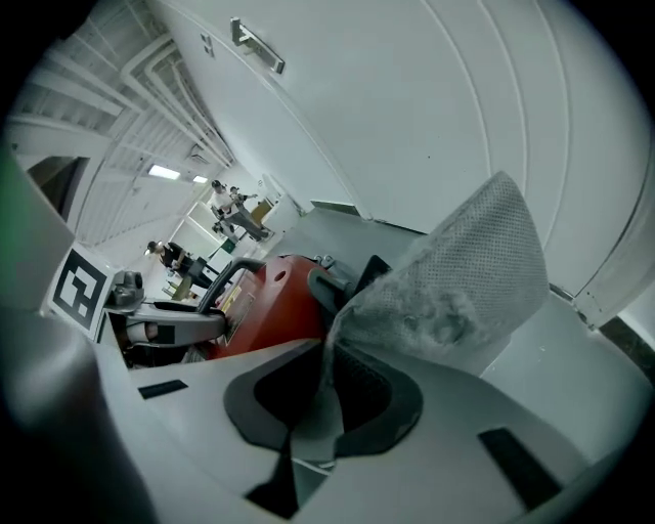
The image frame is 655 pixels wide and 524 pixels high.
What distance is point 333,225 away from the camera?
1.122 m

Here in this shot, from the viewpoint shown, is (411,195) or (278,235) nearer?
(411,195)

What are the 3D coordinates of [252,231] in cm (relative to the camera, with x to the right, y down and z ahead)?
(-172.1, -75.5, 318.8)

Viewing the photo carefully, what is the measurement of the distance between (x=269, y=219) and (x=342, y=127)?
227.2 cm

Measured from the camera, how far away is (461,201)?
340mm

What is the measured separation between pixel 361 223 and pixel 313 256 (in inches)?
14.77

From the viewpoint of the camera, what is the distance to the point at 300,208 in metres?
2.537

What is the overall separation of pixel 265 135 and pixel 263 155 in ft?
2.116

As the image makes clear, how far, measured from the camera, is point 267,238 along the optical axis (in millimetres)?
3334

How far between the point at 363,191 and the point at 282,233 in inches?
87.53

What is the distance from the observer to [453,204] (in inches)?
14.49

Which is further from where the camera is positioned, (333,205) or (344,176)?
(333,205)

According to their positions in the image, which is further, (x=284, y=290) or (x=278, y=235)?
(x=278, y=235)

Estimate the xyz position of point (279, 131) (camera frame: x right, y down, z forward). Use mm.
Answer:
(-319, -852, 781)

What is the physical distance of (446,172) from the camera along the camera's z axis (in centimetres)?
31.2

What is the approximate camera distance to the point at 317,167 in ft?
2.851

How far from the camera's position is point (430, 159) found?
1.048ft
